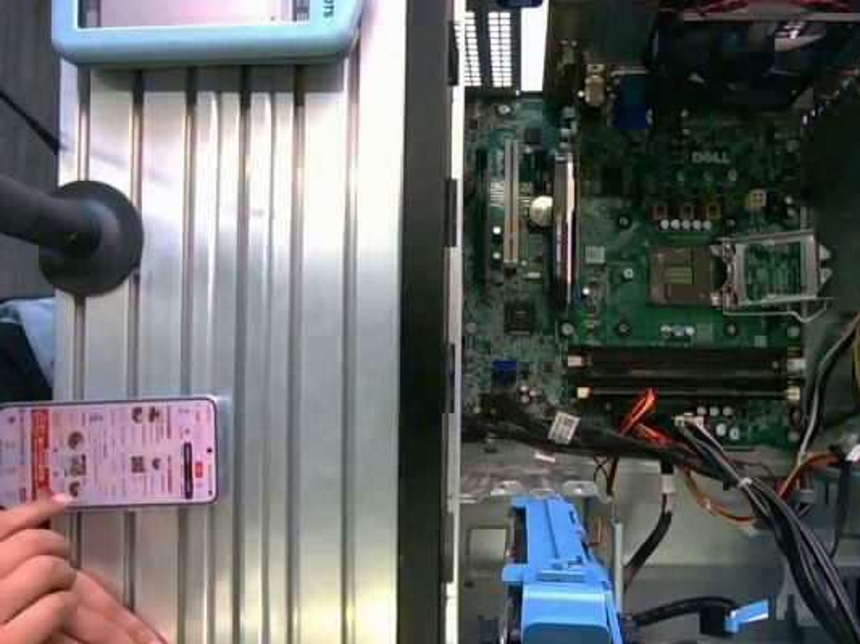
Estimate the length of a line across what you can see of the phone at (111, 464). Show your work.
Real size ≈ 7.4 cm
Opposite edges: (110, 401), (113, 506)
Apparent size = √((113 - 110)² + (506 - 401)²) = 105 px
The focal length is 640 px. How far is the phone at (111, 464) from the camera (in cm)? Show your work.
Depth = focal length × real size / apparent size = 640 × 7.4 / 105 = 45.1 cm
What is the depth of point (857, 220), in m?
0.386
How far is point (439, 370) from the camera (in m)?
0.286
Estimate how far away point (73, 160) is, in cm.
46.6
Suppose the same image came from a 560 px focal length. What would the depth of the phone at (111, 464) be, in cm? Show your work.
Depth = focal length × real size / apparent size = 560 × 7.4 / 105 = 39.5 cm
